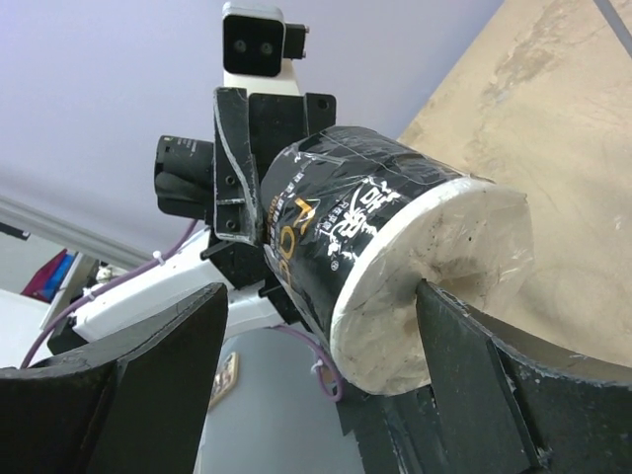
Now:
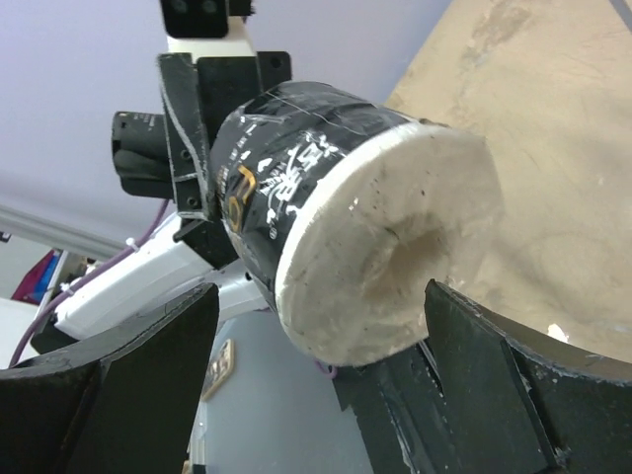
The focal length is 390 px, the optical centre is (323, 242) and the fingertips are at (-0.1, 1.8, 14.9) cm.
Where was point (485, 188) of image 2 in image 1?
[522, 238]
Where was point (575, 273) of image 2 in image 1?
[588, 315]
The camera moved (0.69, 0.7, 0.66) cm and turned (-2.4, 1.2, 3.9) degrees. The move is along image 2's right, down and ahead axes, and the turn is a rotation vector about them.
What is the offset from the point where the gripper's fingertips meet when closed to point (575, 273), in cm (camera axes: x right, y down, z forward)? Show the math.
In image 1: (588, 315)
Lens distortion: small
Without the rotation = (588, 315) rotated by (2.4, -1.2, -3.9) degrees = (578, 280)
Parallax in y = 280 - 273 = 7 px, too small to triangulate
Depth by eye: about 29.5 cm
Right of the camera: about 19.3 cm
Down from the camera: about 2.3 cm
Offset = (right, down, depth) - fingertips = (19.3, 2.3, 29.5) - (-0.1, 1.8, 14.9) = (19.4, 0.5, 14.6) cm
Between the fingers? no
